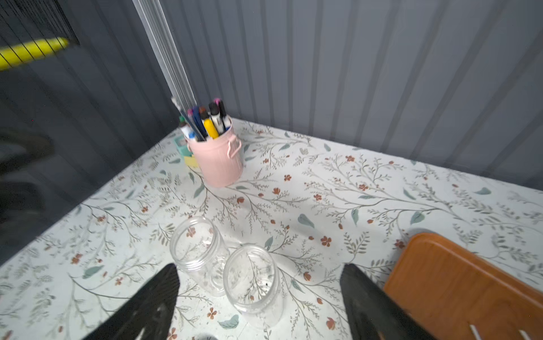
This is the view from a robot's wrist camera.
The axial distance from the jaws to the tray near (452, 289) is 9.3 centimetres.
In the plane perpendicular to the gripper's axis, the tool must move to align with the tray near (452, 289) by 24.4 centimetres right and 15.3 centimetres down.
